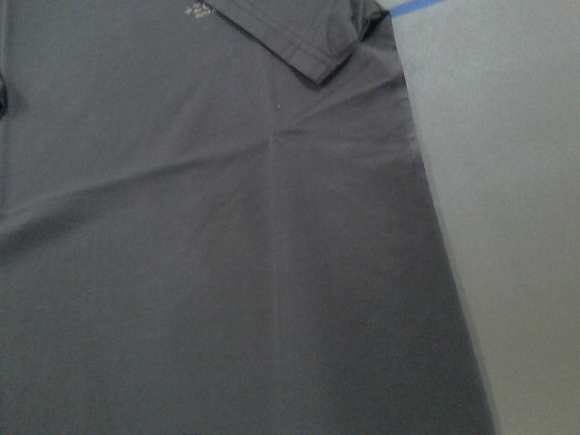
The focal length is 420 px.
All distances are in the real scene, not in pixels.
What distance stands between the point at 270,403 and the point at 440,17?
0.312 meters

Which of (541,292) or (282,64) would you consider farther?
(282,64)

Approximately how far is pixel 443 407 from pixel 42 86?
462 mm

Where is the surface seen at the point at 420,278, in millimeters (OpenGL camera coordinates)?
(86, -42, -279)

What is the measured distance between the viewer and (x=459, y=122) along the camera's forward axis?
29.9cm

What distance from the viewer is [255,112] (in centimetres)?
34.7

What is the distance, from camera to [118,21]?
0.420 meters

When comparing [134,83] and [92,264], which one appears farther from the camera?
[134,83]

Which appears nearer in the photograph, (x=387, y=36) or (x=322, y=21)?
(x=387, y=36)

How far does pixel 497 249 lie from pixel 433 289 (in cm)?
4.8

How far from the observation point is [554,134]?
0.278m

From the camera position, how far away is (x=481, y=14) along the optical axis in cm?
31.4

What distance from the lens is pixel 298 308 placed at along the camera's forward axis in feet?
0.973

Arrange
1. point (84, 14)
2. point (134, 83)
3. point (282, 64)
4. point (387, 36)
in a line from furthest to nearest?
point (84, 14) → point (134, 83) → point (282, 64) → point (387, 36)

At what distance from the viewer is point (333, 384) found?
0.278m

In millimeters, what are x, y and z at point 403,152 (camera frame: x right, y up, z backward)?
(82, 46, -304)

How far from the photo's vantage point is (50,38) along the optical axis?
0.443 m

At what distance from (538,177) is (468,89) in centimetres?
8.0

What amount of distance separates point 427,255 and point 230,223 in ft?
0.486

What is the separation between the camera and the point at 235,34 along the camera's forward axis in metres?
0.374

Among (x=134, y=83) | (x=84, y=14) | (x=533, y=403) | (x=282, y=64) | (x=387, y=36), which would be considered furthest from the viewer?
(x=84, y=14)

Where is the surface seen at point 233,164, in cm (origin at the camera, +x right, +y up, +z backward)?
(-4.7, 4.2, -34.1)

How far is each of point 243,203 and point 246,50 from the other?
140 mm
